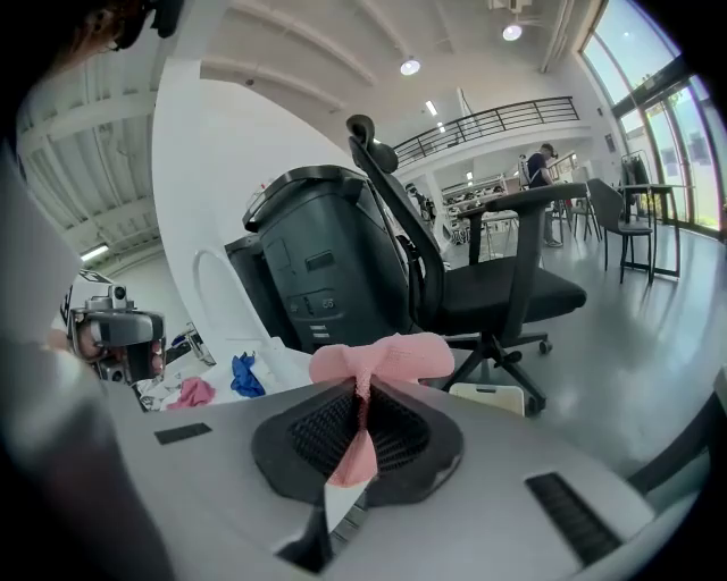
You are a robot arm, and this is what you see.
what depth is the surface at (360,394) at About 9.7 cm
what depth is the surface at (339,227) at About 55.9 cm
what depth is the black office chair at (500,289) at About 44.9 cm
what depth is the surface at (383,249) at About 69.7 cm
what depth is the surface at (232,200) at About 117.0 cm
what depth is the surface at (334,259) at About 57.8 cm
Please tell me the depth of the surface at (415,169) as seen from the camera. About 456.9 cm
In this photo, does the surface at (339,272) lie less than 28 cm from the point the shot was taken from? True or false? False
